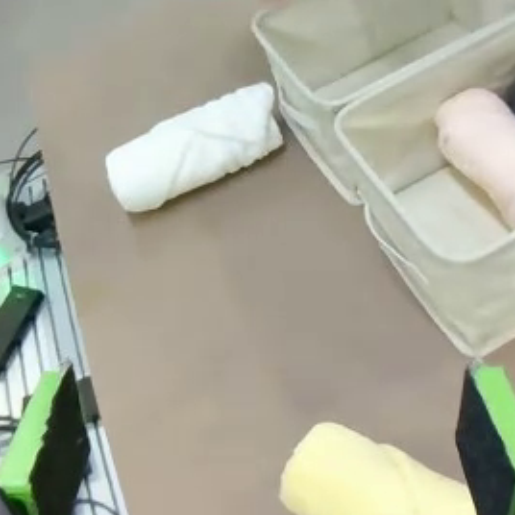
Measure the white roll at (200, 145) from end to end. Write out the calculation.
True span: about 20.3 cm
Endpoints: (112, 187), (272, 112)
Apparent span = sqrt((272 - 112)^2 + (187 - 112)^2) = 177 px
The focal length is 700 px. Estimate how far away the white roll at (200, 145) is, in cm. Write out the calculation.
Distance = focal length * true span / apparent span = 700 * 20.3 / 177 = 80.3 cm
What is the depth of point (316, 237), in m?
0.734
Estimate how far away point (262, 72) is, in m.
0.960
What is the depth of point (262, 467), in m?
0.578
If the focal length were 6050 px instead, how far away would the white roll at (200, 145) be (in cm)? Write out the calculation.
Distance = focal length * true span / apparent span = 6050 * 20.3 / 177 = 693.9 cm
